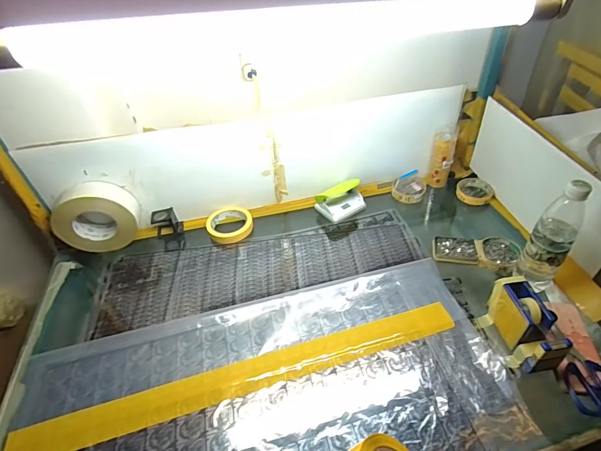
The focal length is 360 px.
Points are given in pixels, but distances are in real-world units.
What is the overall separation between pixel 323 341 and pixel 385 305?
0.134m

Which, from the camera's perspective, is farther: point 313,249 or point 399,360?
point 313,249

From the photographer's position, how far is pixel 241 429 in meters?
0.518

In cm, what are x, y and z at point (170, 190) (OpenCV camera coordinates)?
(-27.6, -7.5, 81.4)

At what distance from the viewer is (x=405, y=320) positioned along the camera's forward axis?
622 millimetres

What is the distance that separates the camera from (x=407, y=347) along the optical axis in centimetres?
58.4

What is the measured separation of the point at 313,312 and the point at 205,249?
0.960 ft

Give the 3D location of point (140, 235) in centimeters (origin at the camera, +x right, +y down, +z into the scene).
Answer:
(-34.6, 2.3, 83.5)

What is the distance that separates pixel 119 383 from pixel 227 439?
0.202m

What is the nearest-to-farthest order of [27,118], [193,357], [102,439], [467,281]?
[102,439], [193,357], [27,118], [467,281]

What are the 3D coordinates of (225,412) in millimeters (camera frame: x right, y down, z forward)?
(-106, 269, 536)

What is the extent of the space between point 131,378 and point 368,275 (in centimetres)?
42.8

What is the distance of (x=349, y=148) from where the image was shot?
2.951 feet

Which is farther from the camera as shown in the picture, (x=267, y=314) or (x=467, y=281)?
(x=467, y=281)

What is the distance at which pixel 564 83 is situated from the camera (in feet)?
2.638

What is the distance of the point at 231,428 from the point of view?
1.705ft

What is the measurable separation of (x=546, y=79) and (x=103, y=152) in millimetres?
1026

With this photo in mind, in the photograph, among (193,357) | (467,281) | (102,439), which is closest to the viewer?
(102,439)

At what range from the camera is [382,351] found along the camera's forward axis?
583mm

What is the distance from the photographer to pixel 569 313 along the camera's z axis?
1.961 feet

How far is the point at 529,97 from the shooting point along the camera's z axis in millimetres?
928

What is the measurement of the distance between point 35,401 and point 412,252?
68.0cm

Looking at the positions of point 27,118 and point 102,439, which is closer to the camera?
point 102,439
